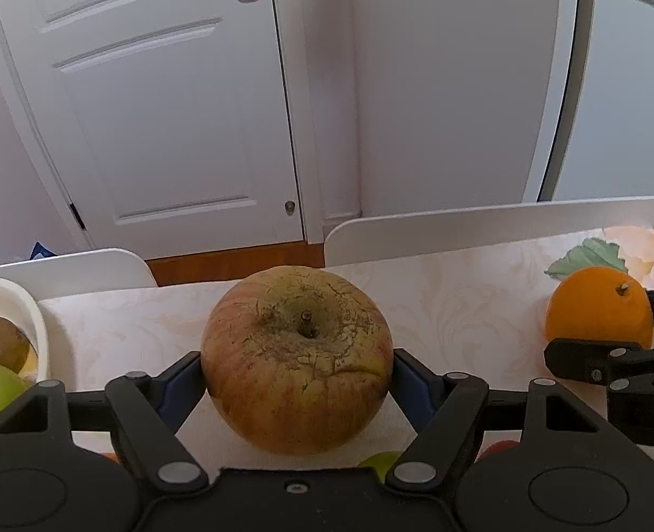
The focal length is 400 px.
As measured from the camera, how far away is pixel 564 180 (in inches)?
11.94

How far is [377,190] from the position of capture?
3.254 ft

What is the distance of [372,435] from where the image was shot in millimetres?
166

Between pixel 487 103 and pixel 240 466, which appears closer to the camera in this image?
pixel 240 466

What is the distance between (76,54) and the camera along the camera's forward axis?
80.7 cm

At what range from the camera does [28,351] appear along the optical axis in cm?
18.9

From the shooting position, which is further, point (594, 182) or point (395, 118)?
point (395, 118)

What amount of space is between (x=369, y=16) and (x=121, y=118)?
2.392ft

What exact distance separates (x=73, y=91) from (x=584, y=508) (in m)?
1.24

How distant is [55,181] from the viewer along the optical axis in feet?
3.46

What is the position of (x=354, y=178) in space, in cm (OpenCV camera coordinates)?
(8.6, -27.3, 123.5)

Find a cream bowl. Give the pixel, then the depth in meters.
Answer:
[30, 308], 0.180 meters

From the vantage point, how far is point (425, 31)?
455 millimetres

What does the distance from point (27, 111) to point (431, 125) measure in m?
1.12

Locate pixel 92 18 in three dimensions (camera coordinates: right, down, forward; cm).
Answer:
(-59.2, -64.5, 75.3)

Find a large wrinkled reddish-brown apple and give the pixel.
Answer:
(298, 355)

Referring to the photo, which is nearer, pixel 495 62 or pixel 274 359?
pixel 274 359

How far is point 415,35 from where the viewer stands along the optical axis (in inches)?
19.55

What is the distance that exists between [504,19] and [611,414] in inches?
12.30
